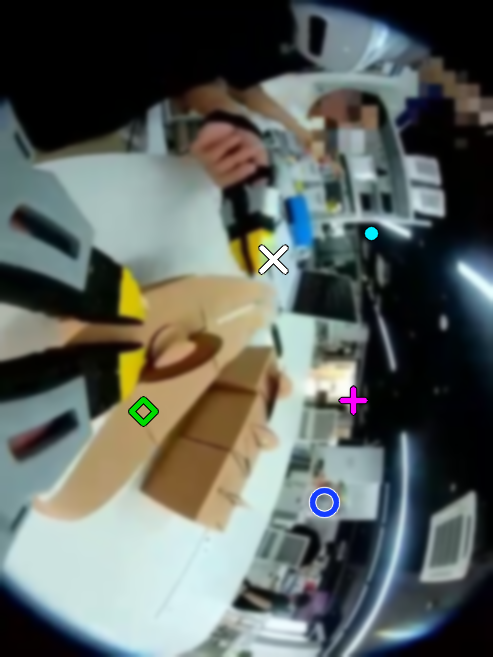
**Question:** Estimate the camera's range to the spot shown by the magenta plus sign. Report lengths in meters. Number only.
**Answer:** 4.94

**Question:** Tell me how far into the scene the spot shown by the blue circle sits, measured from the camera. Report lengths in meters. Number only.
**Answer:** 2.53

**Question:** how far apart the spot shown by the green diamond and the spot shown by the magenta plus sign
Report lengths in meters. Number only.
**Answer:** 5.89

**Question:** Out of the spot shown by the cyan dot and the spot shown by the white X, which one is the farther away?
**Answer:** spot shown by the cyan dot

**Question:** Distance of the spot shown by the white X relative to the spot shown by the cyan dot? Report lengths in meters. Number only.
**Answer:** 5.64

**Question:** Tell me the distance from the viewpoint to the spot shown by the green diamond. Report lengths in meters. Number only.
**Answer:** 0.11

